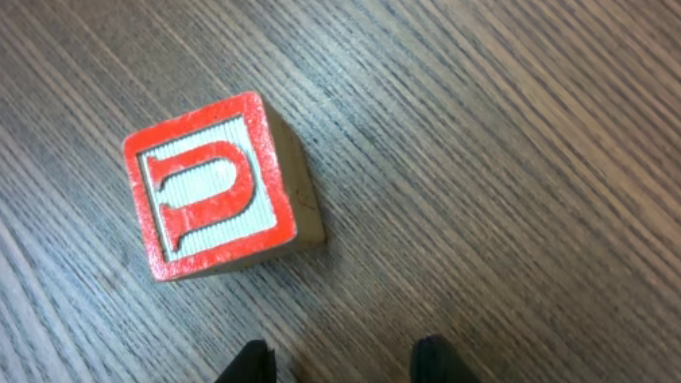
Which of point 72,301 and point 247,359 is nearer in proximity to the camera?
point 247,359

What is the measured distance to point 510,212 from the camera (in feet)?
0.340

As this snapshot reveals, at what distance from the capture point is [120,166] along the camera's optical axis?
0.395 feet

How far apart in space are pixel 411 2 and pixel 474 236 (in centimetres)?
6.2

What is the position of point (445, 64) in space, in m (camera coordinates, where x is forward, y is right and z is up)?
(0.111, 0.027, 0.032)

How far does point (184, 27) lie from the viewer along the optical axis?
12.4cm

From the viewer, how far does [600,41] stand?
10.6cm

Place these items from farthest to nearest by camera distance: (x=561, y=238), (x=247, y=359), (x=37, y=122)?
(x=37, y=122) > (x=561, y=238) > (x=247, y=359)

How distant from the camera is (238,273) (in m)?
0.112

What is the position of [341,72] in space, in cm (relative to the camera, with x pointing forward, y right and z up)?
(11.5, 0.0, 3.1)

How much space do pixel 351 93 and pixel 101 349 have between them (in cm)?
9.4

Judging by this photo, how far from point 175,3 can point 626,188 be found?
12.7 centimetres

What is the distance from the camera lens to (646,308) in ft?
0.315

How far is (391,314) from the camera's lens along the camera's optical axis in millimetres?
104

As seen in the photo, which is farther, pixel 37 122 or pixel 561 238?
pixel 37 122

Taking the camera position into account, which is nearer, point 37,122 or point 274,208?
point 274,208

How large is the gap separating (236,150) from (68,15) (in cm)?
8.7

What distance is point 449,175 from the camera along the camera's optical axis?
107 mm

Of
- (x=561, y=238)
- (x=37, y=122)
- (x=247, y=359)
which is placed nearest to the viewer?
(x=247, y=359)

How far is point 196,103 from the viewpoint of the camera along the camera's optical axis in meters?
0.120

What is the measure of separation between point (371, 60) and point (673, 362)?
100 mm

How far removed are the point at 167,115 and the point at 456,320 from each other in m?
0.092

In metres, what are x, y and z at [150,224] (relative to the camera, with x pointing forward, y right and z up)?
(0.085, -0.037, -0.006)
